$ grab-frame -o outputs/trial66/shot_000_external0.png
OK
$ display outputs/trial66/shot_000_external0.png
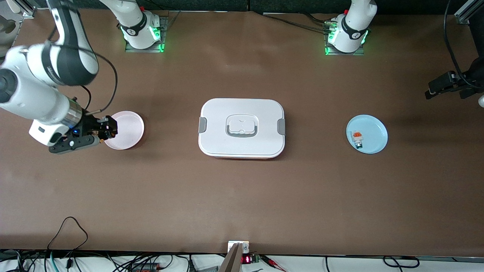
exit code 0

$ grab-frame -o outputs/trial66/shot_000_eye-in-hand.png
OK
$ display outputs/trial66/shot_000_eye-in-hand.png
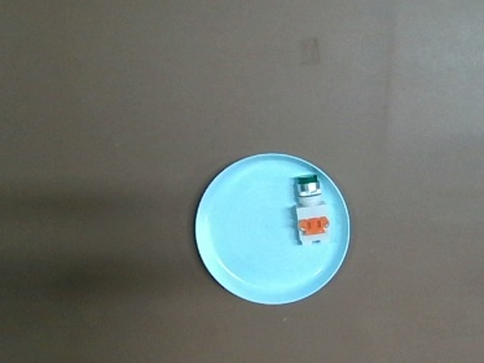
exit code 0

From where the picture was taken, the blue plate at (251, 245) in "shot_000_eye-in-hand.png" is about twenty-four inches away.
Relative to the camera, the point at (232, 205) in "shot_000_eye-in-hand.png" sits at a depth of twenty-four inches.
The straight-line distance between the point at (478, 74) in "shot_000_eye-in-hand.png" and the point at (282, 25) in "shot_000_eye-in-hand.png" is nine inches.
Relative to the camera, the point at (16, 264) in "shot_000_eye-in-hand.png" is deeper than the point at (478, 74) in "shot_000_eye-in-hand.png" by three inches.
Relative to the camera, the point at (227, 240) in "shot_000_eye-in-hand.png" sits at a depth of twenty-four inches.
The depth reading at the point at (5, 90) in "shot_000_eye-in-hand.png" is twenty-five inches.
